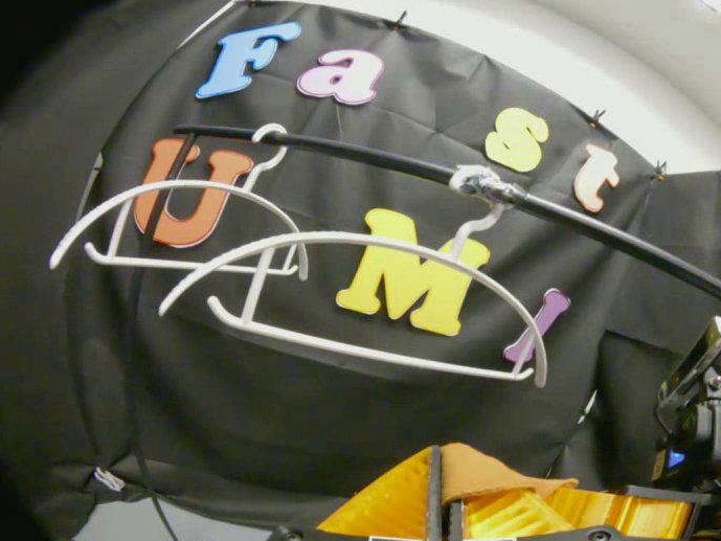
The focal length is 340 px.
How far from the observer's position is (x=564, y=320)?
768 mm

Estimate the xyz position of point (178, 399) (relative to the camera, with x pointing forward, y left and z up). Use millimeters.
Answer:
(707, 491, -339)

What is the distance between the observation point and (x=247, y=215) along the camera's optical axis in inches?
28.31

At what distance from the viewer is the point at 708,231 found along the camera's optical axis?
20.05 inches

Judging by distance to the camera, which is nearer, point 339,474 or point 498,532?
point 498,532

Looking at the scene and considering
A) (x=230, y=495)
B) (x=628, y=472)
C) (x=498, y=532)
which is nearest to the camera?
(x=498, y=532)

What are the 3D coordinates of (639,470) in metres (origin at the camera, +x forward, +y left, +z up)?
(0.476, -0.672, -0.584)

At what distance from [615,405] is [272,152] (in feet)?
3.774

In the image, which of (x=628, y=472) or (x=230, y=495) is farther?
(x=230, y=495)

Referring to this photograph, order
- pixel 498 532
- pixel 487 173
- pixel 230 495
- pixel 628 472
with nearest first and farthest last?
pixel 498 532 < pixel 487 173 < pixel 628 472 < pixel 230 495

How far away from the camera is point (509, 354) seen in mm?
764

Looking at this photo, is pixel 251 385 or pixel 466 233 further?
pixel 251 385

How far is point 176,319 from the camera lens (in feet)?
2.294

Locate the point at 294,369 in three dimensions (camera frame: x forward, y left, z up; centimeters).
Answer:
(71.9, 15.8, -24.6)

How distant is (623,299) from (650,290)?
99 millimetres

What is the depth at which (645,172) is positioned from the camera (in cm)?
76.6

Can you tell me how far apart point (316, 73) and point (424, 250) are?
2.532 feet

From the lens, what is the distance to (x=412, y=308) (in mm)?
749

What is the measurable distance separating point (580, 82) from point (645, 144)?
36.5 centimetres

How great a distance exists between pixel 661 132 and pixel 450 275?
1.222 m

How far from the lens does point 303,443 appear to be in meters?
0.726

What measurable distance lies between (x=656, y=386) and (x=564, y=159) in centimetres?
75.6

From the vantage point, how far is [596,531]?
0.136 ft
